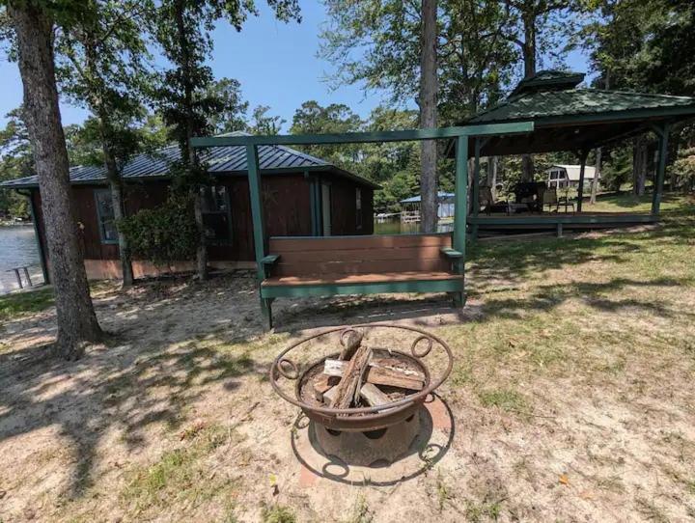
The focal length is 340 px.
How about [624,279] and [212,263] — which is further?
[212,263]

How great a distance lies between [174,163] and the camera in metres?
7.27

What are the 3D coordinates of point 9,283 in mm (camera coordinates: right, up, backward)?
(-11114, -713, -11305)

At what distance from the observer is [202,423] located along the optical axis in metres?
2.48

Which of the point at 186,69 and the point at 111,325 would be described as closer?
the point at 111,325

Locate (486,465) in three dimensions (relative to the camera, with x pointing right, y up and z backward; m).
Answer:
(0.78, -1.14, -1.93)

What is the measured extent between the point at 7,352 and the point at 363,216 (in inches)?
463

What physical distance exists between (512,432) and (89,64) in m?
9.02

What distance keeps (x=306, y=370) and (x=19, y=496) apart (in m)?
1.73

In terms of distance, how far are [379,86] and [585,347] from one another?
46.8 ft

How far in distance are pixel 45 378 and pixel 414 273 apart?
406cm

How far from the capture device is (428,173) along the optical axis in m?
7.12

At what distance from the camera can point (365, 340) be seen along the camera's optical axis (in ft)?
11.9

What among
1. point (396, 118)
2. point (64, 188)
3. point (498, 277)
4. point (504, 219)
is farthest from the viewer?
point (396, 118)

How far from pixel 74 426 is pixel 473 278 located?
5238 mm

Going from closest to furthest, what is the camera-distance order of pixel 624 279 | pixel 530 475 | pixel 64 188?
pixel 530 475
pixel 64 188
pixel 624 279

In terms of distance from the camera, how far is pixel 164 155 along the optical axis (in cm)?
791

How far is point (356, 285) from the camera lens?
3.99 metres

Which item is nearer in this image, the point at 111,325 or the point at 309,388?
the point at 309,388

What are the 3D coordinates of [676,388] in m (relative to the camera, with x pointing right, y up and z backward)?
(2.29, -0.89, -2.40)

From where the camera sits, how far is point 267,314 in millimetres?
4105

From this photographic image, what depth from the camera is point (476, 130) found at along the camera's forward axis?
12.8ft

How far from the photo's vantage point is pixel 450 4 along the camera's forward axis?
12.2 m
